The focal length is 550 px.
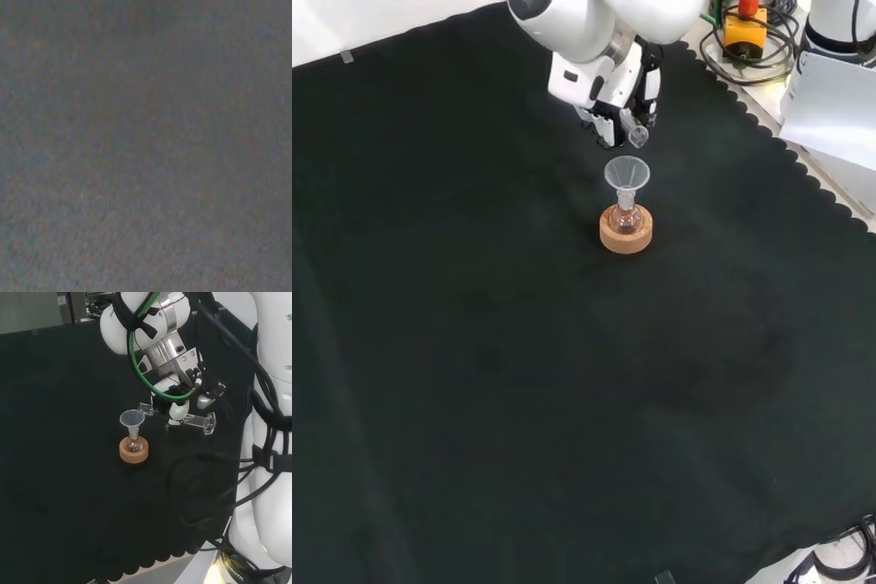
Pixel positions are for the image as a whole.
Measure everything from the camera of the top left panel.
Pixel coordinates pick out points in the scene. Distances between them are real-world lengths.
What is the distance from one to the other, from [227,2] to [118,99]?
66mm

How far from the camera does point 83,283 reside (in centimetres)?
24.2

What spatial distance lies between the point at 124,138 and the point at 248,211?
6.3 centimetres

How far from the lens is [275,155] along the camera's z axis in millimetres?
237

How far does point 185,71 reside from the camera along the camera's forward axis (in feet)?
0.803

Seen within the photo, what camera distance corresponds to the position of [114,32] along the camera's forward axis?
0.822 ft

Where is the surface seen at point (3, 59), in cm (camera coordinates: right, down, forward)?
(-6.4, -3.9, 25.6)

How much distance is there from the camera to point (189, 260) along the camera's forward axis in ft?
0.779

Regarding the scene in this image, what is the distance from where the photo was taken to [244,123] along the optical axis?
239mm

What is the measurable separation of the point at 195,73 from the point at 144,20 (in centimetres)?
3.4

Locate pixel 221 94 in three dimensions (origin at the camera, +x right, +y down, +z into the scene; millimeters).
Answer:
(34, -23, 242)

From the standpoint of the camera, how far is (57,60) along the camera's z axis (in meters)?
0.253

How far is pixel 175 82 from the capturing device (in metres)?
0.245

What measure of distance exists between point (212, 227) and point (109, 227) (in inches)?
1.75

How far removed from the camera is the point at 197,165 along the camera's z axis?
240mm

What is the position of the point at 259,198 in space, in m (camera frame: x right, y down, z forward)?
(0.049, 0.023, 0.236)

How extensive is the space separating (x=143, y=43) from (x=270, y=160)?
7.8 cm

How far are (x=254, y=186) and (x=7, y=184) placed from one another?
0.354 feet
